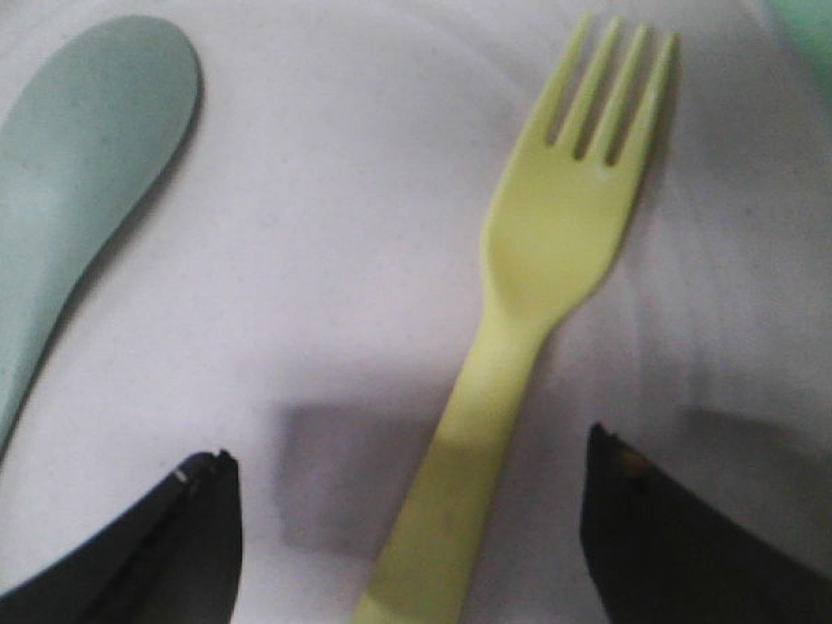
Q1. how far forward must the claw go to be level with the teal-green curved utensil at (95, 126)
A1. 46 mm.

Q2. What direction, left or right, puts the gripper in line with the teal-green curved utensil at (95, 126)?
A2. Left.

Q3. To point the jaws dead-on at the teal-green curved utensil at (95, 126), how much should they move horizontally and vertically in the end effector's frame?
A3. Left: 65 mm; up: 58 mm.

